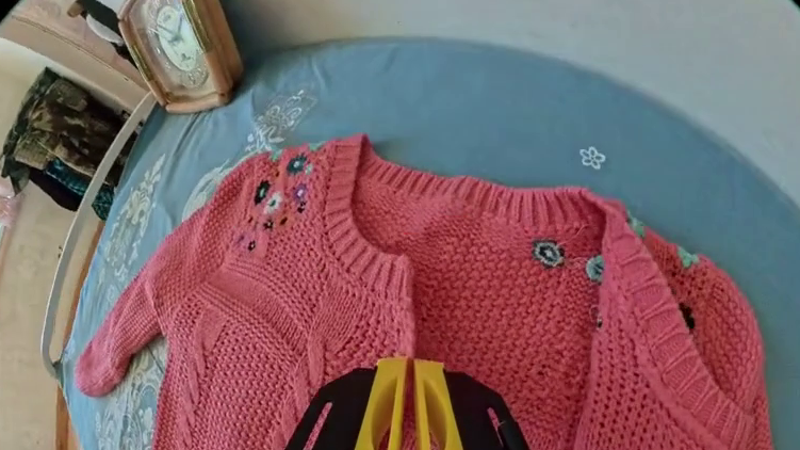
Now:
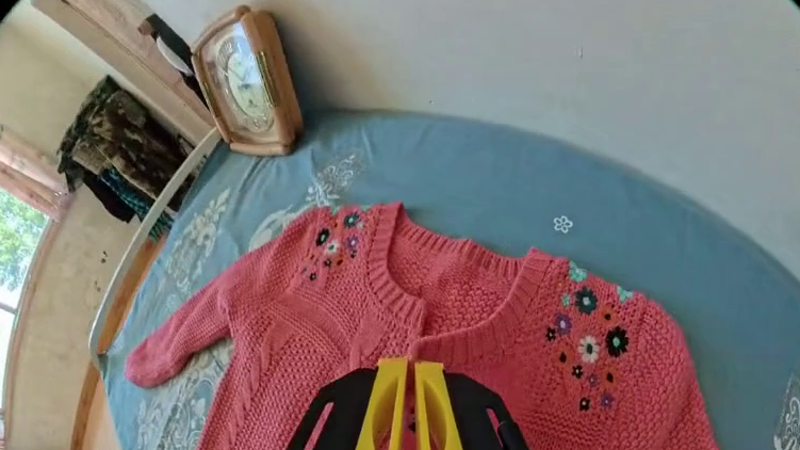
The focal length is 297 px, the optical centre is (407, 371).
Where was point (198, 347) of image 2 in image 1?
[136, 347]
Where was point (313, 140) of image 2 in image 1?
[255, 83]
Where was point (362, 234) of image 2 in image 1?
[313, 179]
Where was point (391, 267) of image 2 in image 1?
[357, 220]
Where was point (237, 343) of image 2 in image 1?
[170, 342]
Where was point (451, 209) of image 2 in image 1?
[433, 139]
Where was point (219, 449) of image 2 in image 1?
out of view
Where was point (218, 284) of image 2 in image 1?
[148, 269]
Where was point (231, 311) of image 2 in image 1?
[157, 304]
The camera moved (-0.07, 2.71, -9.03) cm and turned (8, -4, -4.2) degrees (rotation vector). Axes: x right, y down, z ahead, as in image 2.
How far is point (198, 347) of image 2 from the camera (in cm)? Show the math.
Match in image 1: (136, 347)
Lens distortion: too large to triangulate
Depth ≈ 43.1 cm
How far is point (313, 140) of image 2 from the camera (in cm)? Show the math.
Match in image 1: (255, 83)
Lens distortion: too large to triangulate
Depth ≈ 47.5 cm
